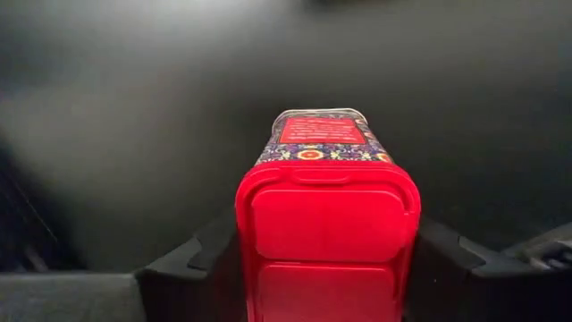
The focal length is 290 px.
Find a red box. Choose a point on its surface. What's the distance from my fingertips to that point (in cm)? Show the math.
Where the fingertips would meet: at (315, 214), depth ~ 11.0 cm
Red box: at (328, 204), depth ~ 6.8 cm
Ahead = object depth - fingertip depth = 6.8 - 11.0 = -4.2 cm
Right of the fingertips ~ -0.1 cm
Down from the fingertips ~ -0.9 cm
Total distance = sqrt(ahead**2 + right**2 + down**2) = sqrt((-4.2)**2 + (-0.1)**2 + (-0.9)**2) = 4.3 cm
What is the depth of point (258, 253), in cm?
7.5
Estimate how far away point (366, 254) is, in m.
0.073
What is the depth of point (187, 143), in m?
0.217
